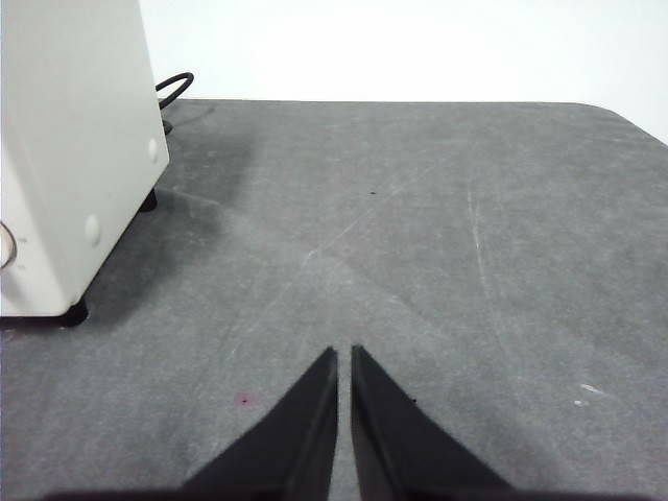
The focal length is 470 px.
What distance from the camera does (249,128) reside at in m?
0.583

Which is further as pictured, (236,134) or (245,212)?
(236,134)

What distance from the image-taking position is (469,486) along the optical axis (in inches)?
2.57

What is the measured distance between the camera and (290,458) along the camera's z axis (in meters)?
0.072

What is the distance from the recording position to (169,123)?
0.578 meters

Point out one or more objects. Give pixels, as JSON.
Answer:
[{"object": "black power cable", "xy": [187, 78]}]

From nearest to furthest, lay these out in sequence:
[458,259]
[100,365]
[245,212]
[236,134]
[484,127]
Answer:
[100,365] → [458,259] → [245,212] → [236,134] → [484,127]

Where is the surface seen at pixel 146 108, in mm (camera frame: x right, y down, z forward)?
(-150, -108, 363)

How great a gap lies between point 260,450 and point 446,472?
0.094ft

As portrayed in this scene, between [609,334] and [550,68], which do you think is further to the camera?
[550,68]

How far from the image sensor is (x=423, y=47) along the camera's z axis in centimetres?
65.3

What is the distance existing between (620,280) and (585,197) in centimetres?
13.3

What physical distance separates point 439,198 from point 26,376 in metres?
0.345

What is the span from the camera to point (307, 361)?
0.897ft

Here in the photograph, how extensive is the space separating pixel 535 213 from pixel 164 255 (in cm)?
32.0

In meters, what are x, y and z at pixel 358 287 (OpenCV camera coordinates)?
(0.011, 0.027, 0.331)

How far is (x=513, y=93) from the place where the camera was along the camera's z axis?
69.2 cm

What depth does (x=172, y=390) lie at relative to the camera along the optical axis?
0.253 meters
